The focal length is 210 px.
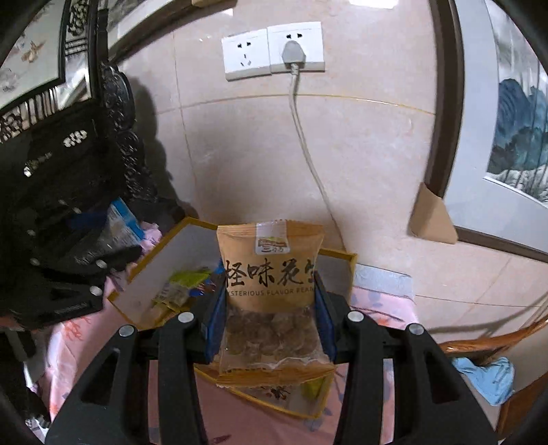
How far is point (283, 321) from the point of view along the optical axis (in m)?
0.102

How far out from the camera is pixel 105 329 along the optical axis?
0.992 feet

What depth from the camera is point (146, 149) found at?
0.492 meters

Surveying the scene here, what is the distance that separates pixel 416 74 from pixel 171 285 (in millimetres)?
539

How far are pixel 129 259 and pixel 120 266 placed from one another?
14 millimetres

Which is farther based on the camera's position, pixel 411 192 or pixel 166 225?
pixel 166 225

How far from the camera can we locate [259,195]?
17.00 inches

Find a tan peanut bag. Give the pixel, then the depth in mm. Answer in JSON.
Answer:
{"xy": [271, 274], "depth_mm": 100}

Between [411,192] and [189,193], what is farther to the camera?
[189,193]

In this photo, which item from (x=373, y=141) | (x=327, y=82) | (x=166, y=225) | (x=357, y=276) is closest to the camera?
(x=327, y=82)

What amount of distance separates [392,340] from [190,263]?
1.399 ft

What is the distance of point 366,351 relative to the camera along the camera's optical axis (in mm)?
54

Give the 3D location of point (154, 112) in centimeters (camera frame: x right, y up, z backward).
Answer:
(-28.5, 27.4, -40.6)

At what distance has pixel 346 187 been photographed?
0.347m

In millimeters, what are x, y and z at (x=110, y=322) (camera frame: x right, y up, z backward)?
(-347, -211, -319)

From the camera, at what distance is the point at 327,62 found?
0.769 feet

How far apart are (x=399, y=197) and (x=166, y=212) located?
49.6cm

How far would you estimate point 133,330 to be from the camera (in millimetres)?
60
